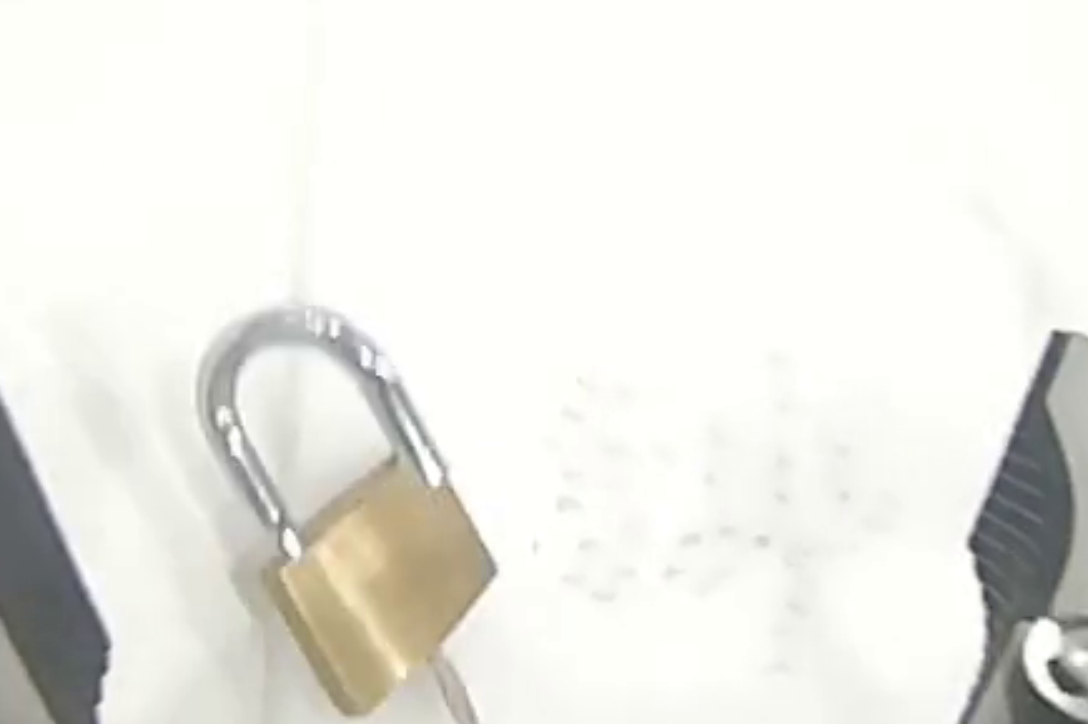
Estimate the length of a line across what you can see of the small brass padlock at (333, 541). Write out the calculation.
True span ≈ 4.2 cm
Opposite edges: (266, 576), (447, 483)
Apparent span = √((447 − 266)² + (576 − 483)²) = 203 px
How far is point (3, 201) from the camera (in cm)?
20.6
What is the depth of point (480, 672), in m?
0.256
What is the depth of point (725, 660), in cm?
30.8
